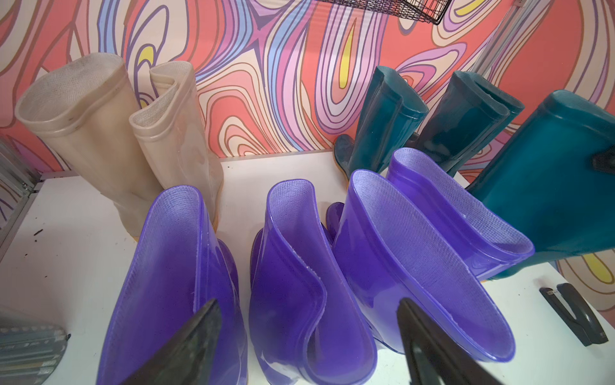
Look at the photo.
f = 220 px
depth to the spot at pixel column 174, row 147: 25.9 centimetres
Distance (the spot at pixel column 429, row 53, the spot at pixel column 174, row 147): 69.4 centimetres
sensor-to-spot at pixel column 429, row 53 distance: 61.2 centimetres
estimated depth of the spot at pixel column 278, row 158: 62.7 centimetres
the spot at pixel column 525, row 179 compared to the spot at pixel column 336, row 86, nearer: The spot at pixel column 525, row 179
the spot at pixel column 452, row 90-the spot at pixel column 226, row 319 closer to camera: The spot at pixel column 226, row 319
the spot at pixel column 226, row 319 to the spot at pixel column 525, row 179 straight line: 37.0 centimetres
the spot at pixel column 336, row 86 → the spot at pixel column 278, row 158 length: 24.8 centimetres
